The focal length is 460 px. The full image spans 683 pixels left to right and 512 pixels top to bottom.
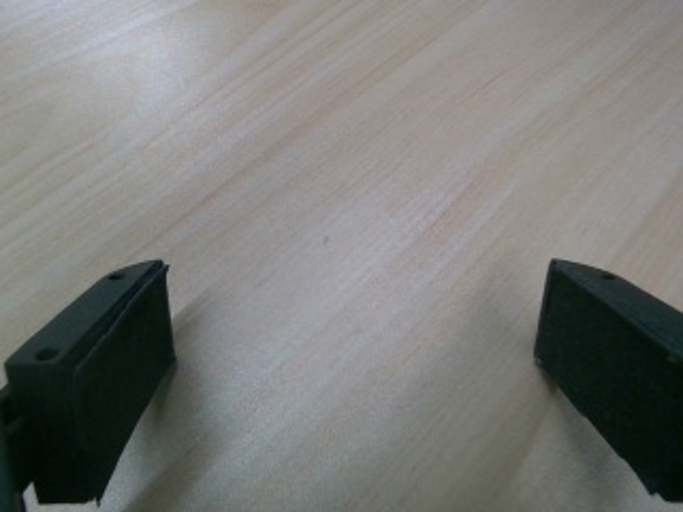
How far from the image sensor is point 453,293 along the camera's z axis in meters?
0.113

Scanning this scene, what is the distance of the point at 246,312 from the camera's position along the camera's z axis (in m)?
0.106

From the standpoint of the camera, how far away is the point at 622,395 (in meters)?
0.075

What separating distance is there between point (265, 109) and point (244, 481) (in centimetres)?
10.0

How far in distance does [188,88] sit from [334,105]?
0.045 meters

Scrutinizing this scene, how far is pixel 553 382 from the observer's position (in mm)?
104

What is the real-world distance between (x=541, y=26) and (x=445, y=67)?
0.138ft

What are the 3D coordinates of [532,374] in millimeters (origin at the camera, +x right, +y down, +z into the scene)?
(42, 26, 104)

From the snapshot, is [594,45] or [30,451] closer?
[30,451]

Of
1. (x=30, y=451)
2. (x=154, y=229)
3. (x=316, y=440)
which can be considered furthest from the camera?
(x=154, y=229)

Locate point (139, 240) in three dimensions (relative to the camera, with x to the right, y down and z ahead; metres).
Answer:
(-0.051, -0.004, 0.113)

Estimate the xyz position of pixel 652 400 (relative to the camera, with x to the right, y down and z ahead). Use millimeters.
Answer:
(44, 21, 69)

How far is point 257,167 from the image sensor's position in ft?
0.416

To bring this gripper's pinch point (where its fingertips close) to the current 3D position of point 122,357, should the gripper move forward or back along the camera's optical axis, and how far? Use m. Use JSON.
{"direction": "back", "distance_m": 0.045}

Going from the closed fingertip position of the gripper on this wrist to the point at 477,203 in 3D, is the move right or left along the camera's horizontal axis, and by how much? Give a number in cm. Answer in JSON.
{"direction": "right", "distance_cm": 3.4}

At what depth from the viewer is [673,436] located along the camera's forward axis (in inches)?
2.61

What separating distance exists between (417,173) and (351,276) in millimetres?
37

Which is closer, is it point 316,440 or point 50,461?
point 50,461

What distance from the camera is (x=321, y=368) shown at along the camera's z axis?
0.101 m

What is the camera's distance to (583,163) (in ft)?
0.443

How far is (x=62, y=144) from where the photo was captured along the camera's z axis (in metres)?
0.126

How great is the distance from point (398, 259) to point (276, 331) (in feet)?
0.115

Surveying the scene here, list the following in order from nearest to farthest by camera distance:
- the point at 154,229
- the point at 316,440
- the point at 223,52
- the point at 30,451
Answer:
the point at 30,451
the point at 316,440
the point at 154,229
the point at 223,52

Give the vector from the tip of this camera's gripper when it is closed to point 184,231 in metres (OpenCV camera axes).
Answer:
(-0.042, -0.014, 0.002)

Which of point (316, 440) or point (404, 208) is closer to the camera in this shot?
point (316, 440)

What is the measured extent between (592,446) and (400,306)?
4.8 centimetres

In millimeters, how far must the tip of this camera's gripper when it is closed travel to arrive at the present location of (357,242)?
12
